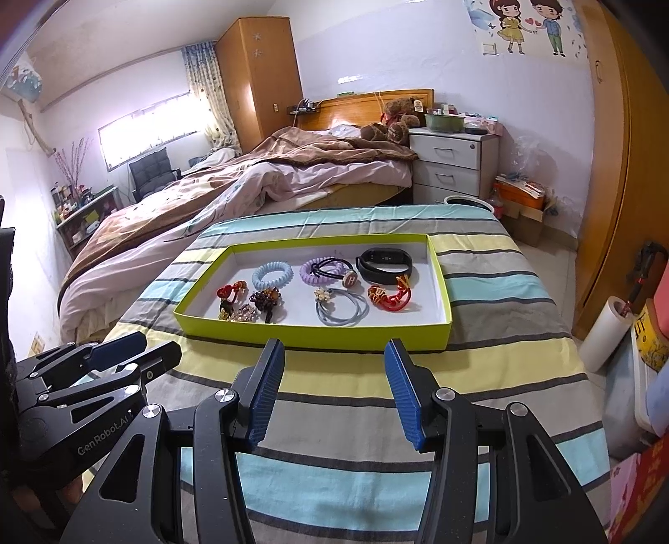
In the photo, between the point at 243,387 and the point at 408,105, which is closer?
the point at 243,387

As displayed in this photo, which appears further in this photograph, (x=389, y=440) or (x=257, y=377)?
(x=389, y=440)

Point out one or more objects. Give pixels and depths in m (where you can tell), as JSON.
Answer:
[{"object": "brown blanket", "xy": [209, 184]}, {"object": "blue coil hair tie", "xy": [272, 274]}, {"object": "white nightstand", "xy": [452, 163], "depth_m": 1.058}, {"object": "striped cloth", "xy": [335, 419], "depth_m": 0.170}, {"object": "purple coil tie", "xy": [305, 272]}, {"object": "lime-green shallow box", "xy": [318, 335], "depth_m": 0.210}]

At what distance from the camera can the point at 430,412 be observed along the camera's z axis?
0.072m

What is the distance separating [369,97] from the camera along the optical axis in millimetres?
1566

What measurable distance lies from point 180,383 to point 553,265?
5.006ft

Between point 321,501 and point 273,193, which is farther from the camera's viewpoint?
point 273,193

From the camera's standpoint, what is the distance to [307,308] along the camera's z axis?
268mm

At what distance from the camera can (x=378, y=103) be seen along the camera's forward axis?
154.3 centimetres

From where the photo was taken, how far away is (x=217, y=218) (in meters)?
0.720

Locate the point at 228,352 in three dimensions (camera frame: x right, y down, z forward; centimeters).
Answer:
(-10.4, 7.2, 23.5)

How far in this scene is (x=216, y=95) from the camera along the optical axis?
2.101 metres

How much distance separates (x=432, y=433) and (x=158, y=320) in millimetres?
341

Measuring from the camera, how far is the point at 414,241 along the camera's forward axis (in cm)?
30.4

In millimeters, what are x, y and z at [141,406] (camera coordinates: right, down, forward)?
(-86, 56, 81)

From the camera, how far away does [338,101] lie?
1.786 meters

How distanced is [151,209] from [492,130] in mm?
1923

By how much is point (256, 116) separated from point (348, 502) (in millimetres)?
2617
